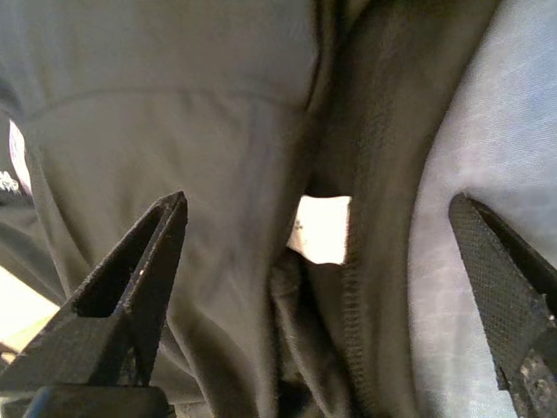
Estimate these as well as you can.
The depth of the point at <214, 362> is 18 cm.
The distance from the point at <214, 200> to the point at <214, 362> is 8 cm.
The camera sees the point at <214, 200> at a depth of 15 cm.
The distance from the camera to the point at <101, 36> comes out to 17 cm.
The image puts the point at <237, 130> at a depth of 14 cm.
Between the point at <126, 110> and the point at <235, 148>, the one more in the foreground is the point at <235, 148>.
In camera coordinates, the point at <118, 94> has a depth of 17 cm.
